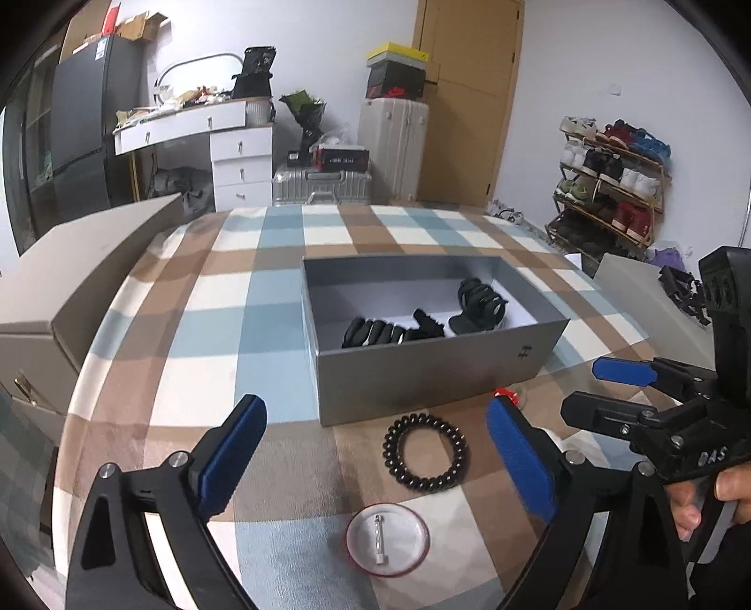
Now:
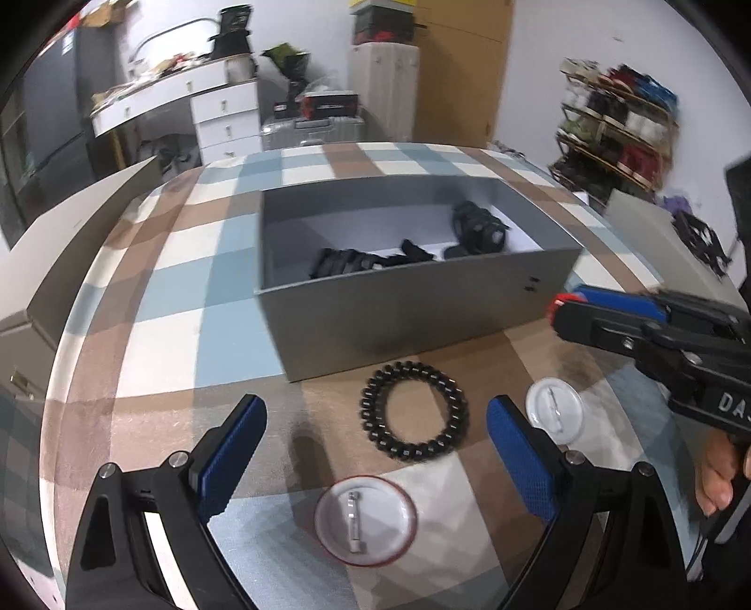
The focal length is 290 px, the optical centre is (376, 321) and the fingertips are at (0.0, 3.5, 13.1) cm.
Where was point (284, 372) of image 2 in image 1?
[318, 418]
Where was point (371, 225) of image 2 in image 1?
[391, 295]
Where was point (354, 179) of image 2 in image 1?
[380, 256]
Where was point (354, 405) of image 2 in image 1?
[378, 447]
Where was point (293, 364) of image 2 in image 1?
[327, 412]
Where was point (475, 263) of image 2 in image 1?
[479, 338]
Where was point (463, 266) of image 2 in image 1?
[469, 340]
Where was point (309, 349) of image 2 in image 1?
[343, 402]
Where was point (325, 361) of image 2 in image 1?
[354, 411]
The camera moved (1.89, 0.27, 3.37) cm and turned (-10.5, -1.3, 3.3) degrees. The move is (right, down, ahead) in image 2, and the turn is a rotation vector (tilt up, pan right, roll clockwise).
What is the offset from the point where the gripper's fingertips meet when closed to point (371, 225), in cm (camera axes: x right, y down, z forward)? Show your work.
Same point in image 1: (391, 295)
Lens distortion: small
Corrected for the turn = (391, 295) rotated by (10.5, 1.3, -3.3) degrees = (395, 239)
Parallax in x = 395 - 371 = 24 px
Pixels from centre = 395 - 376 = 19 px
Depth = (focal length * move right - pixels from centre * move ahead) / parallax = (290 * 1.89 - 19 * 3.37) / 24 = (548.1 - 64.03) / 24 = 484.07 / 24 = 20.2 cm
Right of the camera: about -0.4 cm
Down from the camera: about -6.9 cm
Offset = (right, down, depth) - fingertips = (-0.4, -6.9, 20.2) - (0.0, 3.5, 13.1) = (-0.4, -10.4, 7.1) cm
Between the fingers? no
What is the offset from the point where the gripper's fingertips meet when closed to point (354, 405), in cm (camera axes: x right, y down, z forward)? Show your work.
Same point in image 1: (378, 447)
Lens distortion: small
Corrected for the turn = (378, 447) rotated by (10.5, 1.3, -3.3) degrees = (390, 387)
Parallax in x = 390 - 354 = 36 px
Pixels from centre = 390 - 376 = 14 px
Depth = (focal length * move right - pixels from centre * move ahead) / parallax = (290 * 1.89 - 14 * 3.37) / 36 = (548.1 - 47.18) / 36 = 500.92 / 36 = 13.9 cm
Right of the camera: about -1.1 cm
Down from the camera: about 4.2 cm
Offset = (right, down, depth) - fingertips = (-1.1, 4.2, 13.9) - (0.0, 3.5, 13.1) = (-1.1, 0.7, 0.8) cm
Between the fingers? maybe
